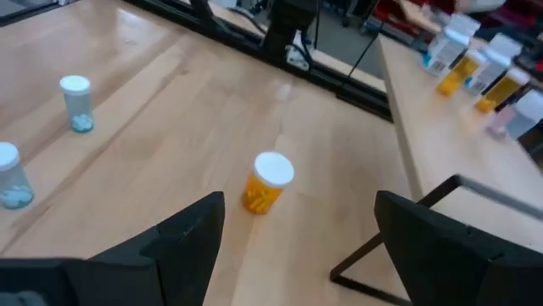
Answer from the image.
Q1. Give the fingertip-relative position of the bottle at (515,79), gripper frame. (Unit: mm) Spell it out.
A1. Right three hundred nineteen millimetres, up twenty-two millimetres, forward two hundred eighty-six millimetres

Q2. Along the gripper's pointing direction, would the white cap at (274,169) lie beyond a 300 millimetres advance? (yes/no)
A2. No

